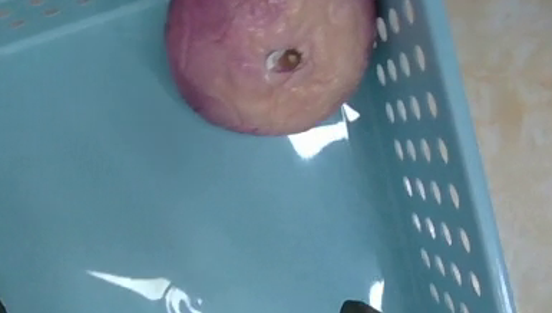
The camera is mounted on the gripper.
- viewer distance to the surface at (313, 250): 27 cm
- the surface at (410, 197) depth estimate: 25 cm
- the surface at (197, 194) ↔ the surface at (53, 174) distance: 7 cm
- the surface at (91, 52) distance from lens: 27 cm
- distance from the surface at (410, 197) to the surface at (70, 72): 15 cm
- the surface at (313, 250)–the surface at (373, 272) distance: 3 cm
- camera range to the surface at (70, 72): 27 cm
